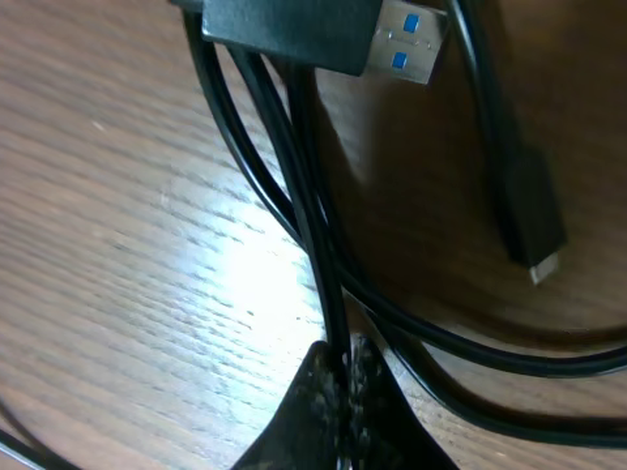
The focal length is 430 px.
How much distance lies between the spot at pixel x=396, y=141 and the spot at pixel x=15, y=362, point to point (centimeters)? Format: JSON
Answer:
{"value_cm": 13.0}
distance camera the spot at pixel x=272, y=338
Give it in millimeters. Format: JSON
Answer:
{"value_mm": 108}
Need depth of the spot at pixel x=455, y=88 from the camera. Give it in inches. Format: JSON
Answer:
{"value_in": 3.1}
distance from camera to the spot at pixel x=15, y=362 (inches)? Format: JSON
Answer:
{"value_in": 5.2}
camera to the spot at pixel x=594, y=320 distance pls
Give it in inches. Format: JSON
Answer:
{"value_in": 3.4}
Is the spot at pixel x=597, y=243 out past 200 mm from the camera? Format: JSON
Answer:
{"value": false}
